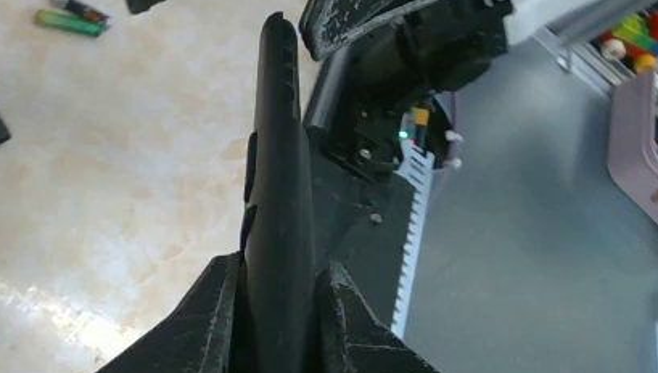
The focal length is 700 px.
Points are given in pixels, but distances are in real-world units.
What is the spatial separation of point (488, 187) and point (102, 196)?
1.295 feet

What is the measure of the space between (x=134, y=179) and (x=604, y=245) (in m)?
0.546

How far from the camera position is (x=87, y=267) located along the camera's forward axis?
16.16 inches

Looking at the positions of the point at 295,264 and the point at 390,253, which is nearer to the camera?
the point at 295,264

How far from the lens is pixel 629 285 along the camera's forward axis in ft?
2.574

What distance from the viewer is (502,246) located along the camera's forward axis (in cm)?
66.8

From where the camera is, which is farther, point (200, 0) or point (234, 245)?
point (200, 0)

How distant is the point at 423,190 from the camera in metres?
0.628

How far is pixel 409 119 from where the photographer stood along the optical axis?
658 mm

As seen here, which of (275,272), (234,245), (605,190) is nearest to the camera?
(275,272)

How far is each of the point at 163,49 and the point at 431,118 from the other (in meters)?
0.277

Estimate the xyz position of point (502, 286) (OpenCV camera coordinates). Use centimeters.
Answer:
(15.7, 9.2, 64.7)

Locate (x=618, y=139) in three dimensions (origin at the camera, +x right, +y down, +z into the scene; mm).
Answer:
(349, -57, 870)

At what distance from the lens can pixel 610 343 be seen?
0.718 meters

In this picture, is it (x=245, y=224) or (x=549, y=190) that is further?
(x=549, y=190)

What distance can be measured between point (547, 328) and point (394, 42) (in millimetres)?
305

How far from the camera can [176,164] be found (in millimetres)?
480

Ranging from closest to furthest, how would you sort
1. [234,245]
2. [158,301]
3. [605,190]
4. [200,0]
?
[158,301] < [234,245] < [200,0] < [605,190]

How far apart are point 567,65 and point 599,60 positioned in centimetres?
8.1

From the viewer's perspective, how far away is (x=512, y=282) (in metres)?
0.657

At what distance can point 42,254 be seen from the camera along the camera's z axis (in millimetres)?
396

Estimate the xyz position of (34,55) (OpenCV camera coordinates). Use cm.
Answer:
(-19.3, -8.6, 44.1)

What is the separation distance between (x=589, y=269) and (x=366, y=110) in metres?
0.319
